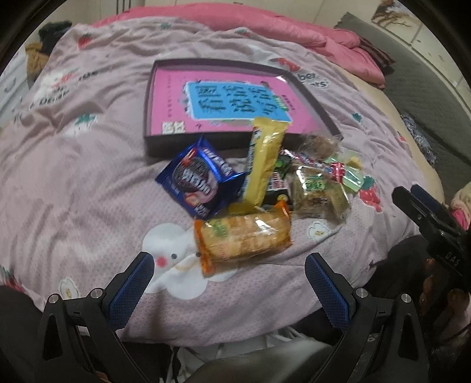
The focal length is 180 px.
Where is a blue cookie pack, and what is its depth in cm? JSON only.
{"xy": [197, 180], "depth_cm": 16.2}
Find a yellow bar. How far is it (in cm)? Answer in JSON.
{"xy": [263, 165], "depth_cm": 17.7}
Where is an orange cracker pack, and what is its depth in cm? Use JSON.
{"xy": [242, 234], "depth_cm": 15.5}
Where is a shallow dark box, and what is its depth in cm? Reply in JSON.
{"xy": [153, 97], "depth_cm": 22.8}
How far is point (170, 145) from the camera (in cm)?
18.3
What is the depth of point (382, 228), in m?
0.221
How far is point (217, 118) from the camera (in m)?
0.238
